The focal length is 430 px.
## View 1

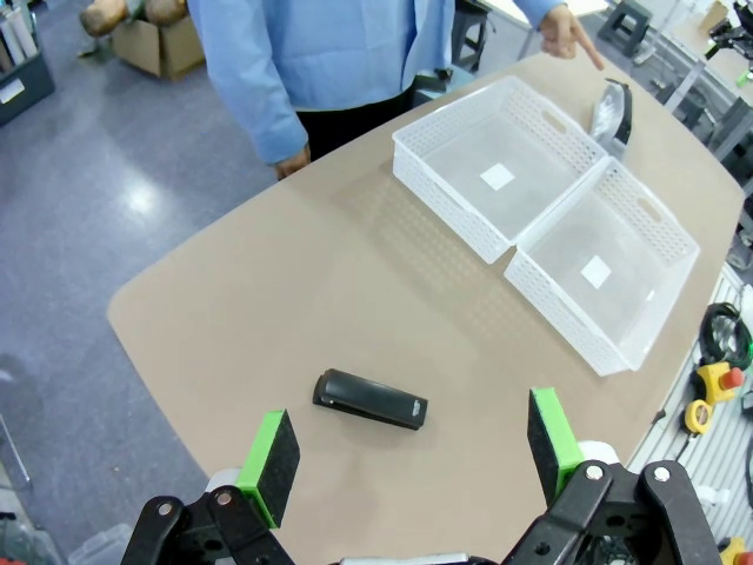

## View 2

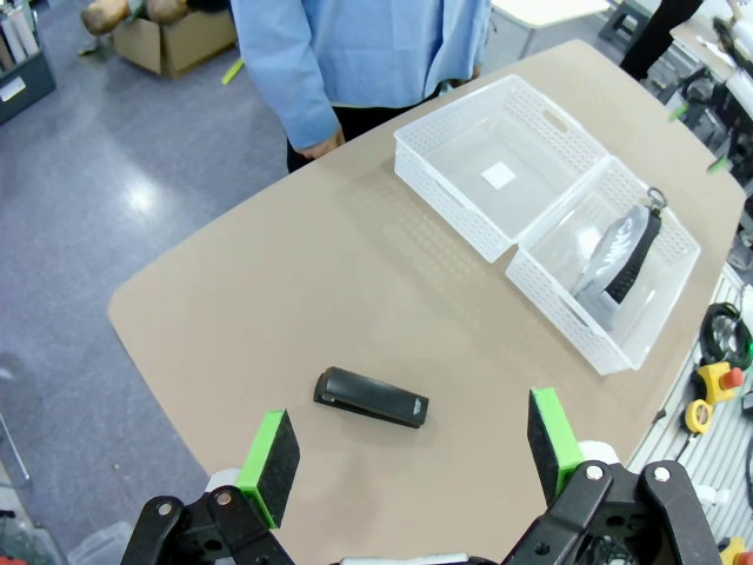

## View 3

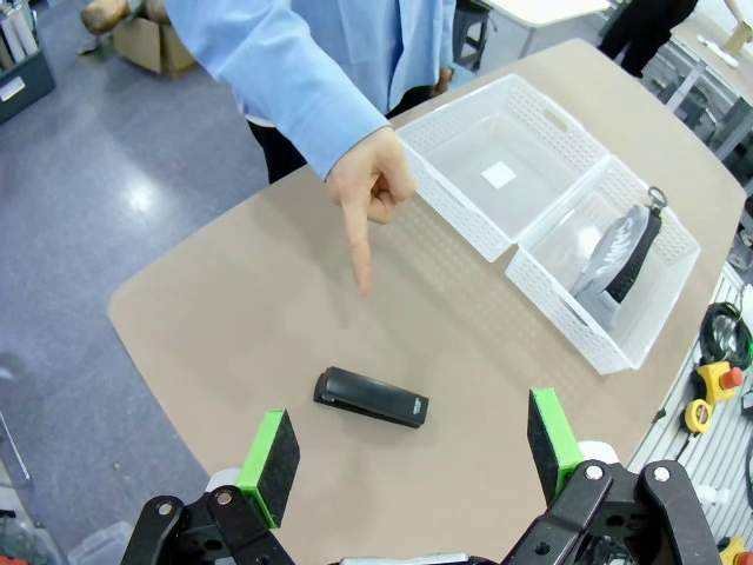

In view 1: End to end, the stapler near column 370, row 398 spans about 0.116m.
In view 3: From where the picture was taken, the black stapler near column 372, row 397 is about 0.413m away.
